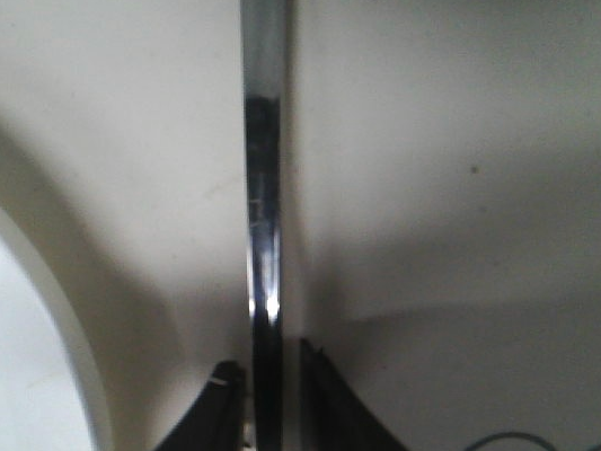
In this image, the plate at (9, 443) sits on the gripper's left.
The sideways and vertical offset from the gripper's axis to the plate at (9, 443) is 2.7 inches to the left and 1.0 inches down.
